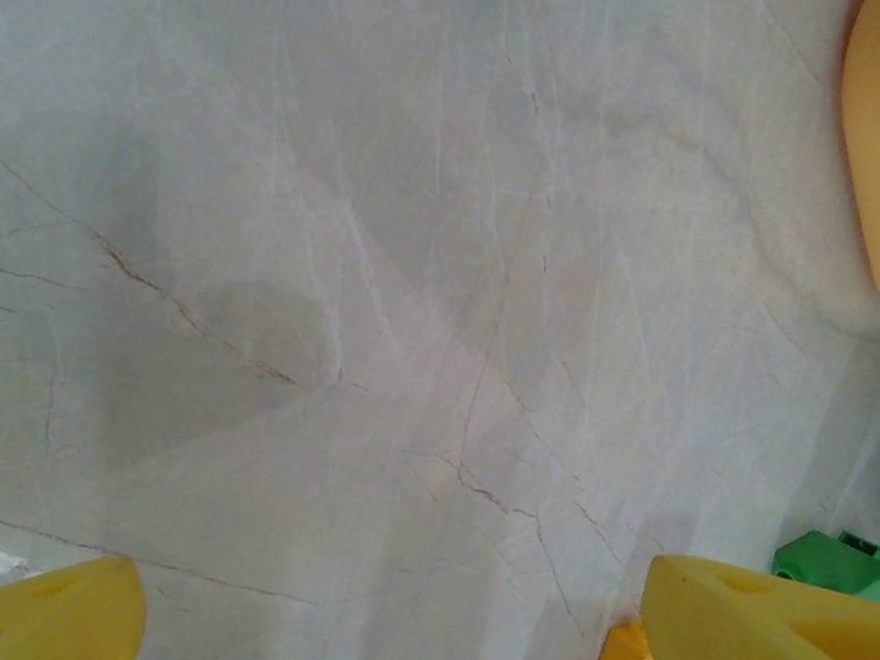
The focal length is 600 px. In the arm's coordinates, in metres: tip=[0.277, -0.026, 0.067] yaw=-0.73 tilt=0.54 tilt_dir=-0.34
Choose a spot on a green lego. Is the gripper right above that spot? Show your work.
Green lego: pixel (841, 565)
Spot straight below the gripper: (282, 469)
Gap right in the picture ≈ 0.226 m
Gap up in the picture ≈ -0.086 m
Picture right, in the arm's axes = (cos(yaw), sin(yaw)) = (cos(-0.73), sin(-0.73)) = (0.745, -0.667)
Picture up, in the arm's axes = (-sin(yaw), cos(yaw)) = (0.667, 0.745)
Move = gap right * picture right + gap up * picture up = 0.226 * (0.745, -0.667) + (-0.086) * (0.667, 0.745) = (0.111, -0.215) m
New position = tip + move = (0.277, -0.026) + (0.111, -0.215) = (0.388, -0.241) m
Distance to move = sqrt(0.111^2 + (-0.215)^2) = 0.242 m
Lined up (within 0.02 m)? 0.242 >= 0.02, so no
